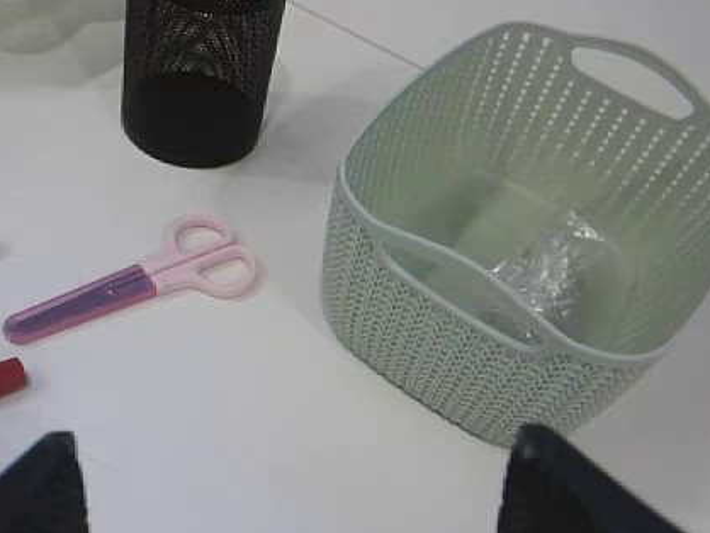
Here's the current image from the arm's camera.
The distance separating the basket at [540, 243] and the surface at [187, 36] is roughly 20 cm.
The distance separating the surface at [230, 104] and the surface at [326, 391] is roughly 16 cm.
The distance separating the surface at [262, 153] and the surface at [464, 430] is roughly 20 cm.
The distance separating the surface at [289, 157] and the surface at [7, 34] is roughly 19 cm.
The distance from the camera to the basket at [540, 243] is 42 cm.
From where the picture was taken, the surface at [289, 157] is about 48 cm away.
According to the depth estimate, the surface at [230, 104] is 43 cm from the camera.
